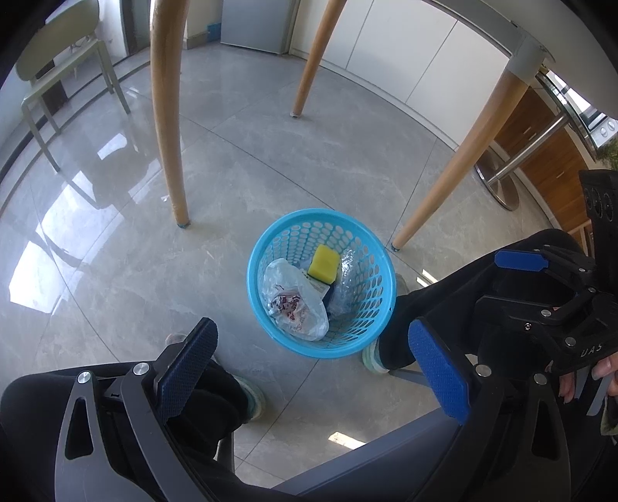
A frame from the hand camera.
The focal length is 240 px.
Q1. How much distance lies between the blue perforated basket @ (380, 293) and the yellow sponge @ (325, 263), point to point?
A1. 132 mm.

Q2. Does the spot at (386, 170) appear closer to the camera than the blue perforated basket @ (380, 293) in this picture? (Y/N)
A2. N.

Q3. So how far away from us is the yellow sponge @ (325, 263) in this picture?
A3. 502 mm.

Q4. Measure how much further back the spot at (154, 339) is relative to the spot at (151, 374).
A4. 440 mm.

